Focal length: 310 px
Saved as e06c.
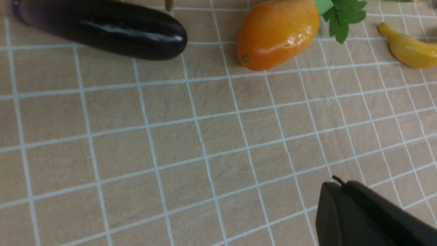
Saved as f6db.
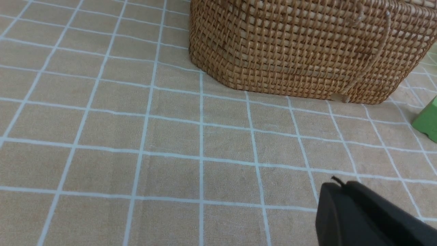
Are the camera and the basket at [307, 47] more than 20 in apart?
no

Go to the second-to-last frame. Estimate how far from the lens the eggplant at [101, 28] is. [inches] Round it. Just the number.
10

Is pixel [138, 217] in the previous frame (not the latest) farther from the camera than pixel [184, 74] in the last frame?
no

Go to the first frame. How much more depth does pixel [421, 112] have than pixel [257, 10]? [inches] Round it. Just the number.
6

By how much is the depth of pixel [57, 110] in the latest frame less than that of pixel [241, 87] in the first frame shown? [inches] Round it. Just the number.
4

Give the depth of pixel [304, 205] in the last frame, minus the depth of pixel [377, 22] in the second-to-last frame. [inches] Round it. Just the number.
-10

